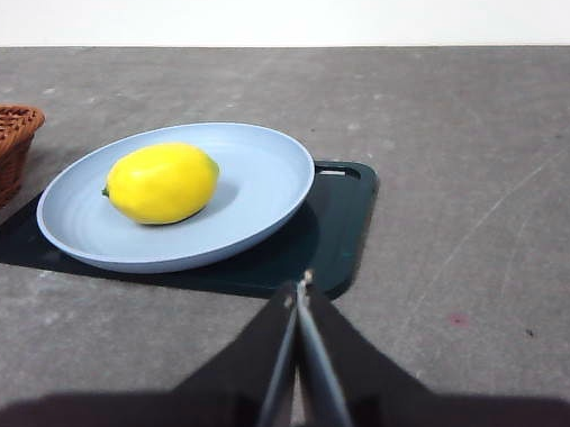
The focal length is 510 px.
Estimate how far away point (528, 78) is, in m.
0.581
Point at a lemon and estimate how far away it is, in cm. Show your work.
Location: (162, 182)
Edges: (106, 183), (216, 183)
Apparent size = 216 - 106 = 110 px
True size ≈ 7.4 cm
Distance = focal length * true size / apparent size = 510 * 7.4 / 110 = 34.3 cm
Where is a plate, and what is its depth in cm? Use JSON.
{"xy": [264, 165], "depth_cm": 41.8}
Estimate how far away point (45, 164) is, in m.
0.483
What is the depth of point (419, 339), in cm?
27.4
